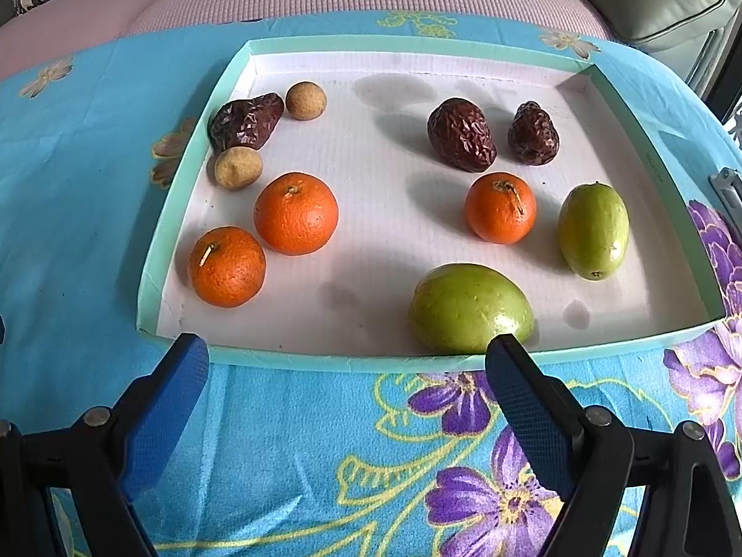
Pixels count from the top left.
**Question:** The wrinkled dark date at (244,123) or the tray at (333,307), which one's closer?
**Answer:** the tray

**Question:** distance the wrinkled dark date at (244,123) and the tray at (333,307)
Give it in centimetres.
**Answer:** about 11.1 cm

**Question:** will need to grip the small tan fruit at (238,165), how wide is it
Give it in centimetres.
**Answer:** about 2.6 cm

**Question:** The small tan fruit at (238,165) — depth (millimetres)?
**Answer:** about 191 mm

